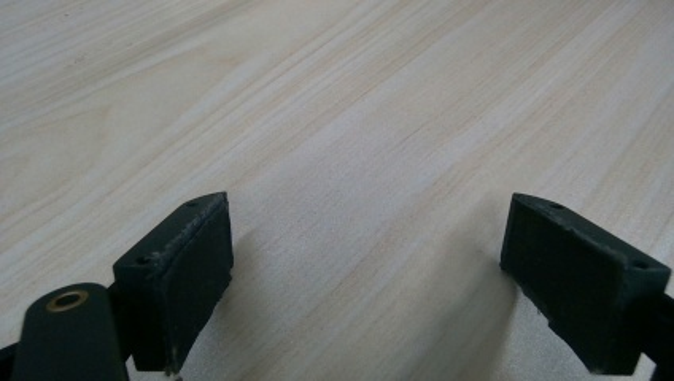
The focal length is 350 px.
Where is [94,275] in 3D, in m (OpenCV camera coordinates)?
(-0.074, 0.026, 0.105)

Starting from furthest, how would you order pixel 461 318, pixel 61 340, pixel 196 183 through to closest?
pixel 196 183
pixel 461 318
pixel 61 340

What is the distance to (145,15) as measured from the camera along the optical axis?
0.522ft

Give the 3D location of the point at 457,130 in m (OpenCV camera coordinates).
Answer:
(0.045, -0.022, 0.129)

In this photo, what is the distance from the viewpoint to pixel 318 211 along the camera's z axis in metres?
0.114

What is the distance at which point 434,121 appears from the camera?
13.1cm

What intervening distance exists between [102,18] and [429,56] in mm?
150

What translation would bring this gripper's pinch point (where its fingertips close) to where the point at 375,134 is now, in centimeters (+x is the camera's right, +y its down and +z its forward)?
(0.5, -2.8, 1.5)

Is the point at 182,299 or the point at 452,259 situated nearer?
the point at 182,299

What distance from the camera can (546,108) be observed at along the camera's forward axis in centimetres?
13.4

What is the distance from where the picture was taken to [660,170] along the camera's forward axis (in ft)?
0.397

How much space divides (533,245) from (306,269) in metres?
0.062

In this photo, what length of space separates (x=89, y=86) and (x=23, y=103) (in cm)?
2.5

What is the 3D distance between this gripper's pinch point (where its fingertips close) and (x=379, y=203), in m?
0.006

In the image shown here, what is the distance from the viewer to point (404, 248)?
0.356 feet

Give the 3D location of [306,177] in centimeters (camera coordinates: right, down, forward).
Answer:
(-1.1, -0.5, 12.0)

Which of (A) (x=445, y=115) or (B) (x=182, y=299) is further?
(A) (x=445, y=115)

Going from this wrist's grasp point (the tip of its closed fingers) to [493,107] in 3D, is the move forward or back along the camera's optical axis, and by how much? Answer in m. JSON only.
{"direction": "forward", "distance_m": 0.020}

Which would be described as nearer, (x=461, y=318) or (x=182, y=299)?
(x=182, y=299)

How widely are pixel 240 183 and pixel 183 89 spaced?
0.169 feet

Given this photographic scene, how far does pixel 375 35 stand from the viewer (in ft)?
0.500

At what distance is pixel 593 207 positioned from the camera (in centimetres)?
11.5

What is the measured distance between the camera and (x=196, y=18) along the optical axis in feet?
0.518

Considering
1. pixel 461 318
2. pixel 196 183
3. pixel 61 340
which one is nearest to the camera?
pixel 61 340

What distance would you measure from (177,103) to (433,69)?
10.4 cm

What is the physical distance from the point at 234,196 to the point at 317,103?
0.048 m

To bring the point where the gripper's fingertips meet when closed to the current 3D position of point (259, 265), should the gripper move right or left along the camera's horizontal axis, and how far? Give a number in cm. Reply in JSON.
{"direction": "left", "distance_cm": 3.3}
